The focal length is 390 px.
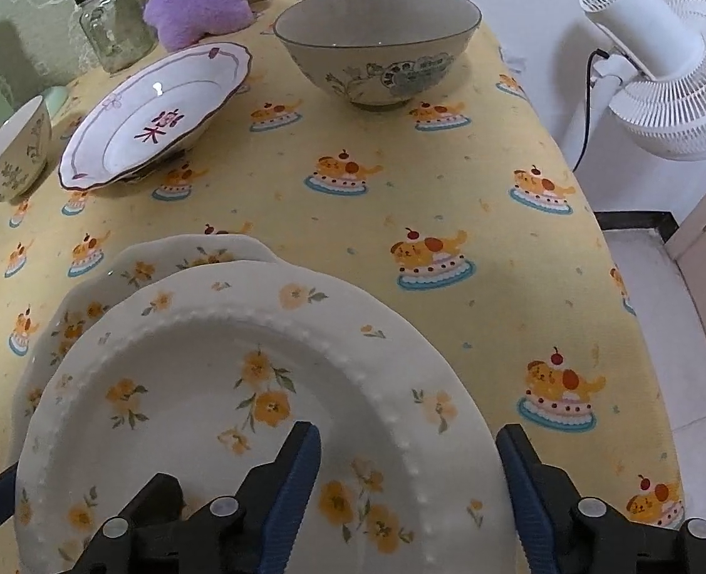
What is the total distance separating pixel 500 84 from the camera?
256 millimetres

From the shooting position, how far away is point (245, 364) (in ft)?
0.451

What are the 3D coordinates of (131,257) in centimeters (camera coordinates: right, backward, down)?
(-11.1, -17.1, -1.7)

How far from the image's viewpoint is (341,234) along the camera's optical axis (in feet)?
0.657

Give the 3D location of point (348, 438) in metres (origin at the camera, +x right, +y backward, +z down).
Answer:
(-0.002, -0.118, 0.048)

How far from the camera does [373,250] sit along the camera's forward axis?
7.58 inches

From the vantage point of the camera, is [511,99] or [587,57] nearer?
[511,99]

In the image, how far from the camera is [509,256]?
182mm

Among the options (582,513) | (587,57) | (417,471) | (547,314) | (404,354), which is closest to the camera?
(582,513)

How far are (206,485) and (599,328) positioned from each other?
187 mm

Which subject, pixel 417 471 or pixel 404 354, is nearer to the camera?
pixel 417 471

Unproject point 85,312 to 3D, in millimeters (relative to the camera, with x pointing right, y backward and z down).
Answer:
(-143, -169, 8)

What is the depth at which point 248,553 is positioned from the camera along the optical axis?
0.062m

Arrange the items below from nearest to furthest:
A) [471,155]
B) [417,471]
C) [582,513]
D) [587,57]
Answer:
[582,513], [417,471], [471,155], [587,57]

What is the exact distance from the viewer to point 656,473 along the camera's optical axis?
4.71 inches

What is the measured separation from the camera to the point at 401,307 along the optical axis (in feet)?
0.577

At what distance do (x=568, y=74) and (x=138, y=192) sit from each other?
0.690 meters

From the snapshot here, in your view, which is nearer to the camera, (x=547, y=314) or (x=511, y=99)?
(x=547, y=314)

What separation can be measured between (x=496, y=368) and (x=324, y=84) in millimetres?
189

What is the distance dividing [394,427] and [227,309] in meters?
0.074

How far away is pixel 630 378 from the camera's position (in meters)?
0.144

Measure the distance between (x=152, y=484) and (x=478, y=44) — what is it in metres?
0.389

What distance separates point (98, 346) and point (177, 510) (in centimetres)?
7.5
